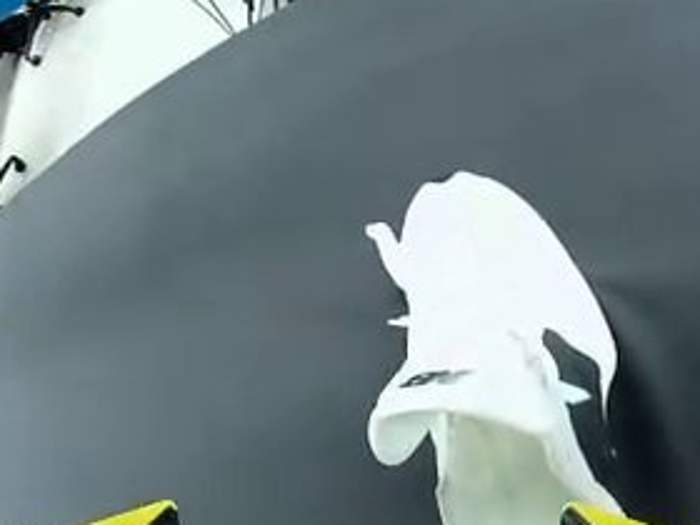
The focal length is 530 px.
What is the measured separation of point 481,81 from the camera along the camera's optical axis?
0.369 m

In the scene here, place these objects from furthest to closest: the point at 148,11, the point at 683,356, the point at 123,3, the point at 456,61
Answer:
the point at 123,3
the point at 148,11
the point at 456,61
the point at 683,356

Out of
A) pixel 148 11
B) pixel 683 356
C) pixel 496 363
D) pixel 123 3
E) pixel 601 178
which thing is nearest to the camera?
pixel 496 363

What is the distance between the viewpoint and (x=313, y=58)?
44.7 cm

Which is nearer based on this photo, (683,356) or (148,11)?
(683,356)

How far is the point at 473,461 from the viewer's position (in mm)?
198

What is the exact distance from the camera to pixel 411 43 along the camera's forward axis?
1.334 feet

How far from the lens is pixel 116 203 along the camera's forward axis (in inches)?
20.23

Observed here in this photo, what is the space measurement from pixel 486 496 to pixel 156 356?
1.060ft

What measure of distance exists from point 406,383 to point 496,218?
13.9cm

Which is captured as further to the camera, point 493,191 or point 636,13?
point 636,13

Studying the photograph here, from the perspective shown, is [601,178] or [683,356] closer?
[683,356]

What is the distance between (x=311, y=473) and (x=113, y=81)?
2.185 m

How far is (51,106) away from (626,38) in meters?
2.672

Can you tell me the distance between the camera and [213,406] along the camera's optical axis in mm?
390

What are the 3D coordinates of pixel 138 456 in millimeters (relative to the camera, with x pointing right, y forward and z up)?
(-186, 412, -164)

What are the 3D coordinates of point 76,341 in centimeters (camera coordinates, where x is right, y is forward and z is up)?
(-28.3, 48.9, -7.5)

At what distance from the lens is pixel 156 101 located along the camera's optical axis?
0.535 m

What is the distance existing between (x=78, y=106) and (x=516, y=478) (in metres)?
2.475

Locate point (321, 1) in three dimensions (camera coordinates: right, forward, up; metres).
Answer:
(-0.030, 0.469, 0.254)

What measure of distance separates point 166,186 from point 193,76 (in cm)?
12.9

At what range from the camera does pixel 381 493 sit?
315 mm

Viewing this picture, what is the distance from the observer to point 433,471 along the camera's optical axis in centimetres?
30.5
